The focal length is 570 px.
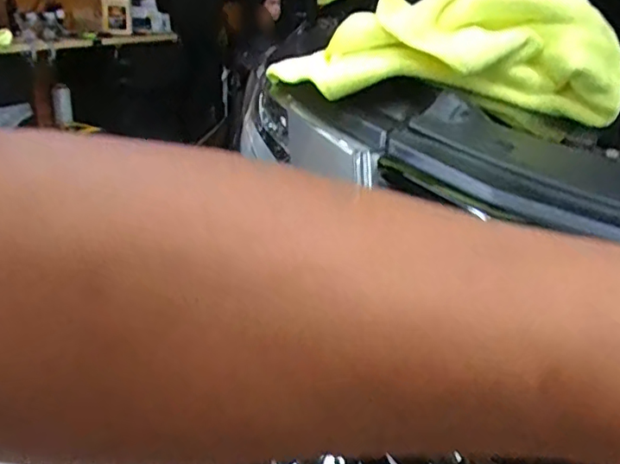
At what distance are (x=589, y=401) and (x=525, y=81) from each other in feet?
1.19

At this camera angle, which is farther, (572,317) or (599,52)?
(599,52)

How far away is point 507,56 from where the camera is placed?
39.5cm

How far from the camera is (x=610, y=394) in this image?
9.8 cm

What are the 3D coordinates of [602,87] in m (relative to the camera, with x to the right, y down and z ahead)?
(0.204, -0.101, 0.407)

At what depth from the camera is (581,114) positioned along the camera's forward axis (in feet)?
1.41

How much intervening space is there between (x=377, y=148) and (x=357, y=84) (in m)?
0.07

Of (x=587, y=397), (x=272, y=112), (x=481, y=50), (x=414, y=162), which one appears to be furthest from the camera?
(x=272, y=112)

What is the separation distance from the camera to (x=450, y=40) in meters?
0.40

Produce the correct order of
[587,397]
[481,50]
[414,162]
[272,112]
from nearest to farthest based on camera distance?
1. [587,397]
2. [414,162]
3. [481,50]
4. [272,112]

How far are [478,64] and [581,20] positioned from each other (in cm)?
8.4

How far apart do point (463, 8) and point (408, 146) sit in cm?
11.9

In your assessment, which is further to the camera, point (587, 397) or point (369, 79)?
point (369, 79)

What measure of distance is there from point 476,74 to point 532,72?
0.06 m

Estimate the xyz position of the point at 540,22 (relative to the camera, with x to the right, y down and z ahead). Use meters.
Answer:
(0.160, -0.145, 0.402)

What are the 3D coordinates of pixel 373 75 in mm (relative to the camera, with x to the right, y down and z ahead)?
(45, -111, 410)

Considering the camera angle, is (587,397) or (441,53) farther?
(441,53)

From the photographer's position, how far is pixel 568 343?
100 millimetres

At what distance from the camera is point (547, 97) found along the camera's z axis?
0.42 meters

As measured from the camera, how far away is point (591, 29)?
402 millimetres

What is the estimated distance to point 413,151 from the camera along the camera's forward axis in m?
0.36

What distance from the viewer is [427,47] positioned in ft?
1.29

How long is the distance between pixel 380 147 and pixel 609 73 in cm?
18.1
